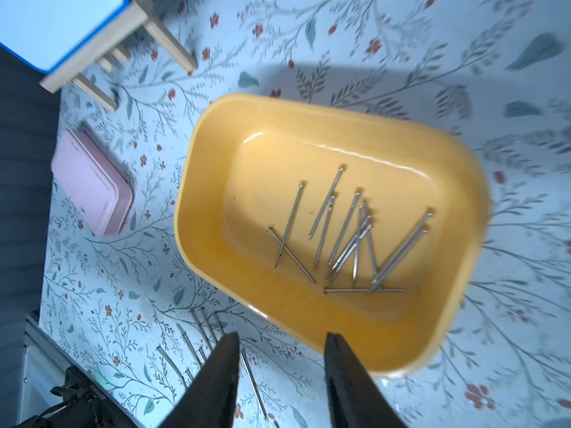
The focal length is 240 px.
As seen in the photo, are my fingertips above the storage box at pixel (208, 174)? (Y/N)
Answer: N
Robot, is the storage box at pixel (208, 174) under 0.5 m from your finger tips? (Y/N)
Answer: Y
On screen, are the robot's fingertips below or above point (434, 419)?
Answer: above
